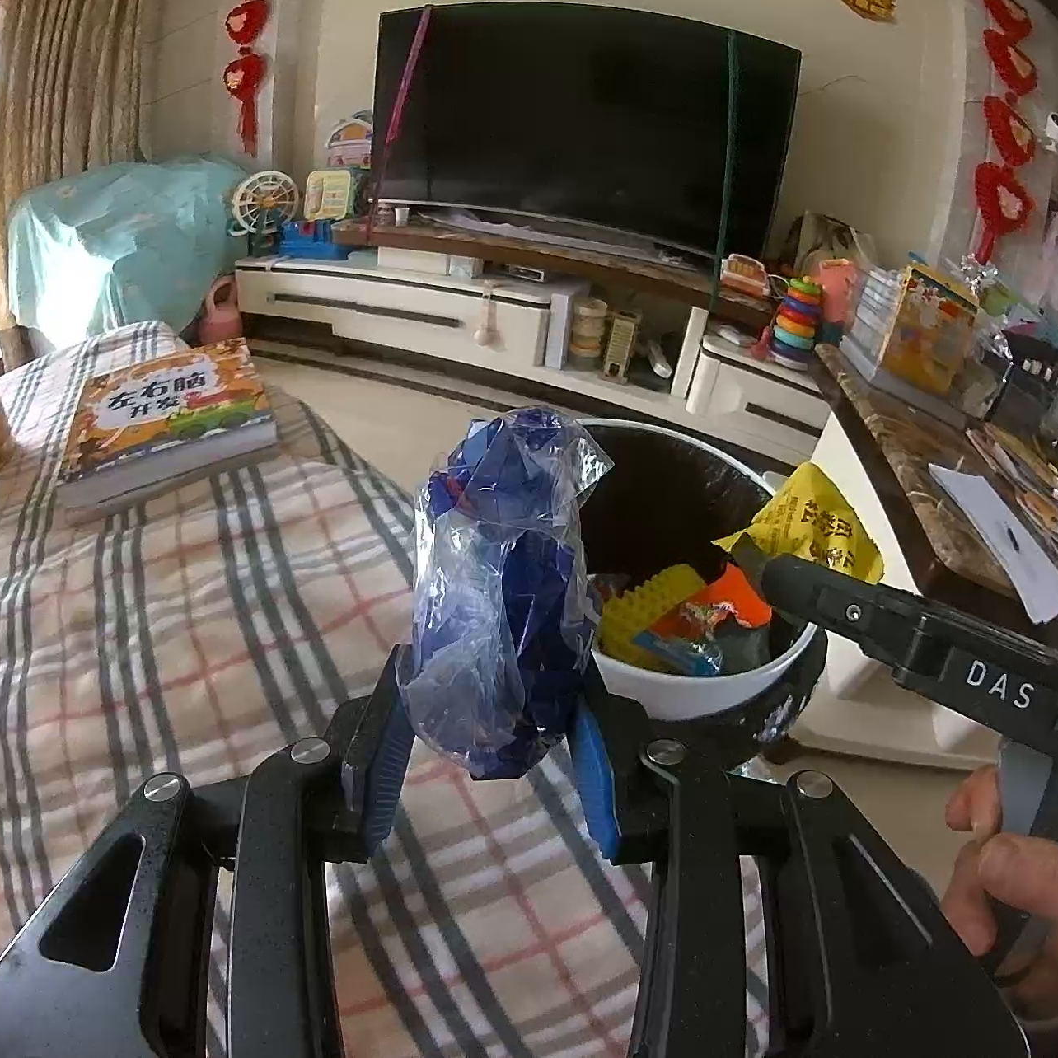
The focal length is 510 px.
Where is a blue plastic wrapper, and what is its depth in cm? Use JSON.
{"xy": [503, 606], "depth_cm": 9.3}
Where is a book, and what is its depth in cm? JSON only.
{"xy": [150, 423], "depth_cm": 29.2}
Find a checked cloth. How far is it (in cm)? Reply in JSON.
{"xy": [251, 654], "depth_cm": 19.7}
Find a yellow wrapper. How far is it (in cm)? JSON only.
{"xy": [805, 520], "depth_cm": 15.0}
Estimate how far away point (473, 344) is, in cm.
136.4
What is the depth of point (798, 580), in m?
0.140
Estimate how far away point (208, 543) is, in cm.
23.8
